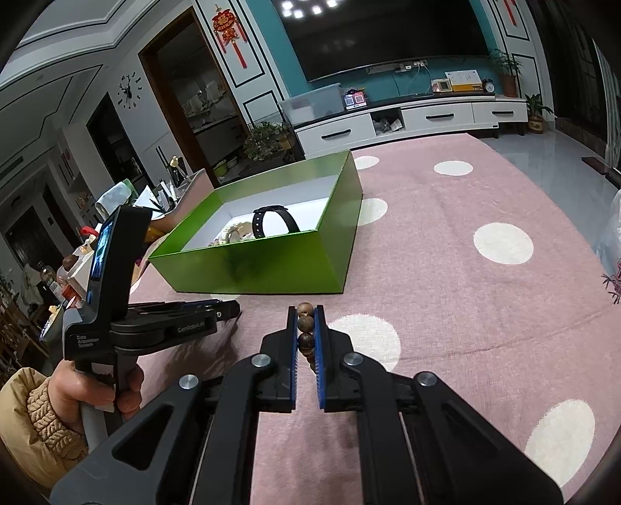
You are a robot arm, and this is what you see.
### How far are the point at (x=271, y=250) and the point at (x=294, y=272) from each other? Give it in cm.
3.0 centimetres or so.

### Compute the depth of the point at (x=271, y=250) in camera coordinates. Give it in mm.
It's about 207 millimetres away.

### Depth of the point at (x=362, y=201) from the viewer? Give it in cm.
That's 34.6 centimetres.

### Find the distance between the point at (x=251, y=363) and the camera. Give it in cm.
That's 7.5 centimetres.

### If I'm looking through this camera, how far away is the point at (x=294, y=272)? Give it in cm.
Looks like 21.8 centimetres.

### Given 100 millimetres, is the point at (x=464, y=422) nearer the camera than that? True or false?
true

